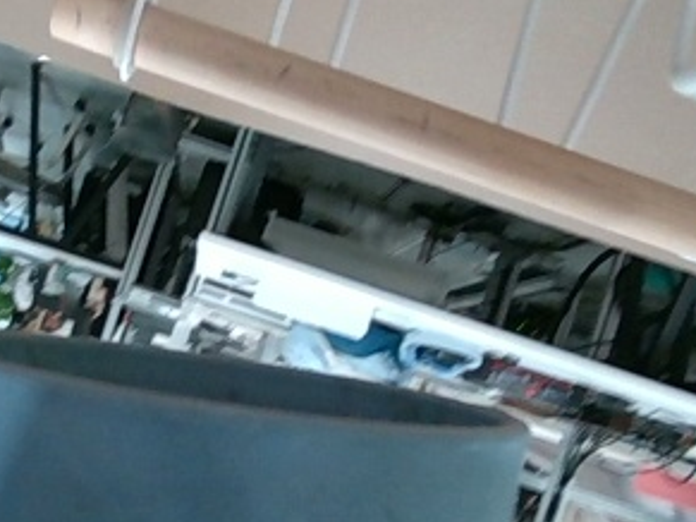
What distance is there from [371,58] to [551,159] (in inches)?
18.12

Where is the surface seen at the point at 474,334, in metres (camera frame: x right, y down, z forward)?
(0.259, 0.154, 1.965)

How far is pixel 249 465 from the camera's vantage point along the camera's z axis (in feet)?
0.298

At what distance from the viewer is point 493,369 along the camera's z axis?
2328 millimetres

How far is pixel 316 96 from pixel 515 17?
36.5cm

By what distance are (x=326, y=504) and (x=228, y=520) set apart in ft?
0.034

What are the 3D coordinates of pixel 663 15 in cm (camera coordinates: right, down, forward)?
(15.4, -12.0, 49.1)

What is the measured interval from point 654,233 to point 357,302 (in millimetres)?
1772

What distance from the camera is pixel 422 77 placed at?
2.164 feet

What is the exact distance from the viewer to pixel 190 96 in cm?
22.3

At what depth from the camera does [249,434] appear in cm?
9.1

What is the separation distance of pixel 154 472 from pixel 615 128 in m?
0.602

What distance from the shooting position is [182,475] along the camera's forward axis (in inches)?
3.52

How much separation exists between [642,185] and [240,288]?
197.7cm

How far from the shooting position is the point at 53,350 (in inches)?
5.29

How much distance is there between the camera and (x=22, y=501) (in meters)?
0.090

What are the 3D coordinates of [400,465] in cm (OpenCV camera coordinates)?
(0.5, 2.1, 9.7)

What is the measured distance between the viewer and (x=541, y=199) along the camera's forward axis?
21.3cm
